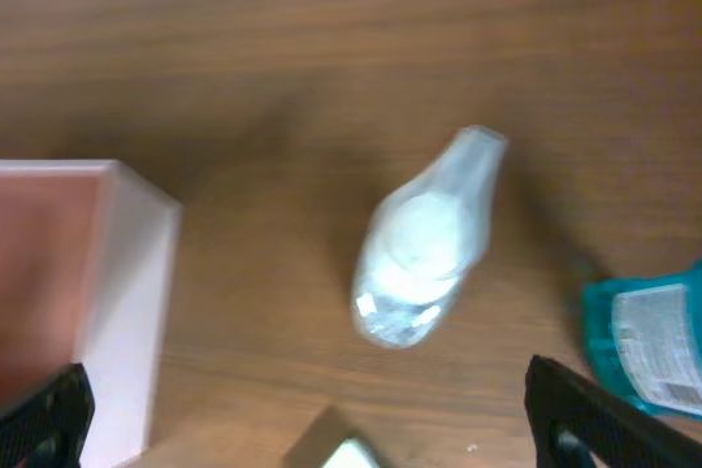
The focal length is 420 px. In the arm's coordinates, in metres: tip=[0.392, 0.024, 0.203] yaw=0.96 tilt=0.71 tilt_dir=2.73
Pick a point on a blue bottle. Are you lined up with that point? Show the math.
Blue bottle: at (648, 316)
Going straight down, the gripper lands at: (345, 360)
Offset right in the image ≈ 0.155 m
Offset up in the image ≈ 0.024 m
Image right, in the arm's axes = (cos(yaw), sin(yaw)) = (cos(0.96), sin(0.96)) = (0.574, 0.819)
Image up, in the arm's axes = (-sin(yaw), cos(yaw)) = (-0.819, 0.574)
Move = offset right · image right + offset up · image up = 0.155 · (0.574, 0.819) + 0.024 · (-0.819, 0.574) = (0.069, 0.141) m
Target = tip + move = (0.392, 0.024) + (0.069, 0.141) = (0.461, 0.165) m
Length of the move = √(0.069² + 0.141²) = 0.157 m
Lined up (within 0.02 m)? 0.157 ≥ 0.02, so no
